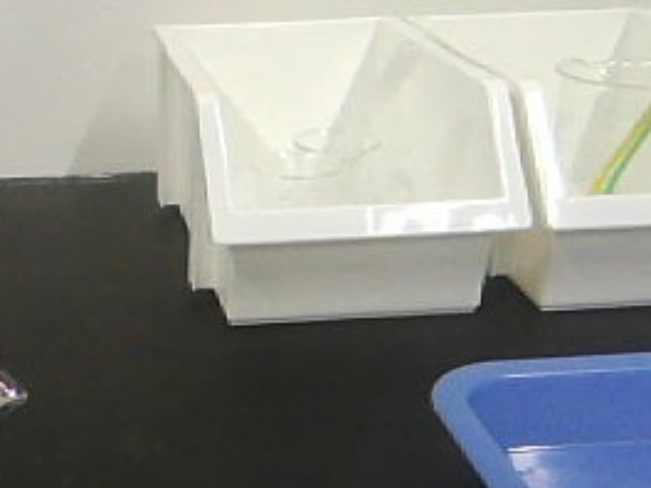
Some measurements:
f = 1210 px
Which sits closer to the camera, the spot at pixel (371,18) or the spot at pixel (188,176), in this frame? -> spot at pixel (188,176)
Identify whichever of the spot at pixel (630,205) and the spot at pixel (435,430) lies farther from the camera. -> spot at pixel (630,205)
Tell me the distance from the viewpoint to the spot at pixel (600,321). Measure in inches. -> 25.3
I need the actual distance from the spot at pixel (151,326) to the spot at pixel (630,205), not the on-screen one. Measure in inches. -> 9.3
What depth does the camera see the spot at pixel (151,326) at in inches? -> 23.9
